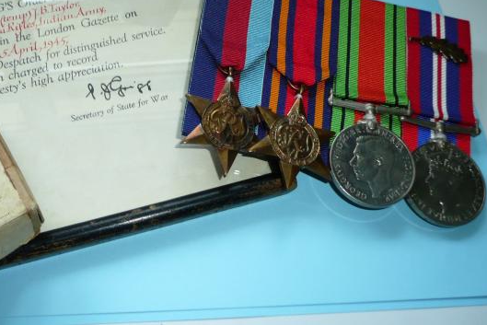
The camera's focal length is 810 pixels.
Input: Say the depth of the medal group.
(A) 0.538 metres
(B) 0.353 metres
(C) 1.255 metres
(D) 0.822 metres
Output: B
Input: Report the depth value at the white certificate paper.
(A) 0.229 metres
(B) 0.366 metres
Output: B
Input: Find the distance between the silver defence medal seen at <370, 162> and the camera.
(A) 0.341 metres
(B) 1.285 metres
(C) 0.662 metres
(D) 0.176 metres
Output: A
Input: Looking at this photo, what's the depth of point <334, 222>?
(A) 0.530 metres
(B) 0.221 metres
(C) 0.821 metres
(D) 0.342 metres
Output: D
